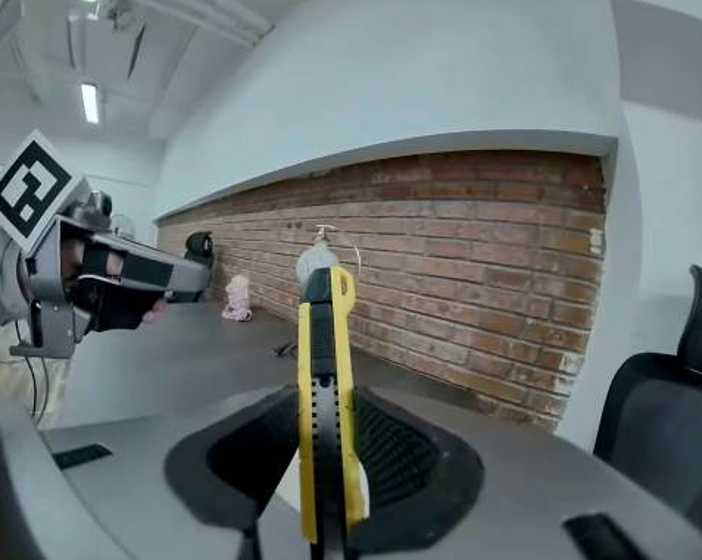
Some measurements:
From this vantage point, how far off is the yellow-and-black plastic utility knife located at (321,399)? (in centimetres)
10.2
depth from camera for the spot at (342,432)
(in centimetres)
9.6
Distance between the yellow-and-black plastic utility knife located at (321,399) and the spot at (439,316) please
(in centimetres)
59.5
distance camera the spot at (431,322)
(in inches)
25.2
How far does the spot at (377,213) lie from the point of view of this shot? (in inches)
29.7
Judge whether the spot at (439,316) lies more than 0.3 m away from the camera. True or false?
True
